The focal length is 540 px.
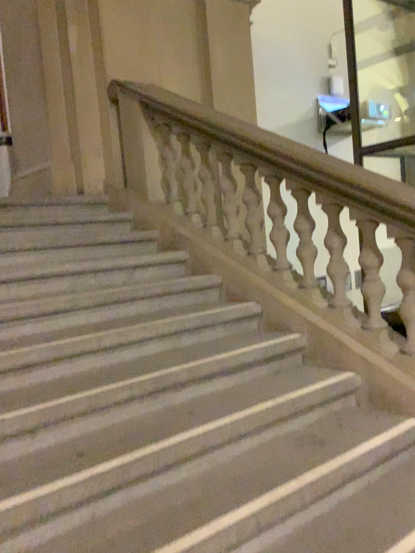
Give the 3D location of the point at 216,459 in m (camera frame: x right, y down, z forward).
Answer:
(0.03, 0.68, 2.04)

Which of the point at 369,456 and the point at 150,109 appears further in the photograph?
the point at 150,109

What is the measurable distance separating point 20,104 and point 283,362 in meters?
3.32

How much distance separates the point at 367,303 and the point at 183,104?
179 centimetres

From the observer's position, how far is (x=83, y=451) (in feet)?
6.07

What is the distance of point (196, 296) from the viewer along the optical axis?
3083 mm

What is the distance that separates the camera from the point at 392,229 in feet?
8.24

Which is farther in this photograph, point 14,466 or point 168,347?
point 168,347

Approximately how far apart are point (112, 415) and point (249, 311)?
3.77ft

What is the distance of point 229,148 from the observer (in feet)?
10.9

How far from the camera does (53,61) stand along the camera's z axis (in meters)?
4.15

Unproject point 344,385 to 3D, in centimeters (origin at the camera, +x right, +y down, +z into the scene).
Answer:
(64, 51, 254)

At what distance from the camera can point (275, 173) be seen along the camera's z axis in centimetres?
303

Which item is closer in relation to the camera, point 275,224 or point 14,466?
point 14,466

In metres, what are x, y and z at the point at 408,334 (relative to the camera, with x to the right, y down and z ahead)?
(0.93, 0.27, 2.54)

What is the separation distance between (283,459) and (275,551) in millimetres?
367

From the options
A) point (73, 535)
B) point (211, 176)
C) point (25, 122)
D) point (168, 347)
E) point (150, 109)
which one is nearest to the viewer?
point (73, 535)

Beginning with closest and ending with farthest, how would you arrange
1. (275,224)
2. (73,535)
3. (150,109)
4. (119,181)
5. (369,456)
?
(73,535), (369,456), (275,224), (150,109), (119,181)

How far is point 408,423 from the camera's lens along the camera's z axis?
225cm

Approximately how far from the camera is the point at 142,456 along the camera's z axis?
1.83m

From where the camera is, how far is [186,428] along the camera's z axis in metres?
2.05

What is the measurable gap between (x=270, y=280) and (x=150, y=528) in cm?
170

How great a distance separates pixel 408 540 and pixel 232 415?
2.38 feet
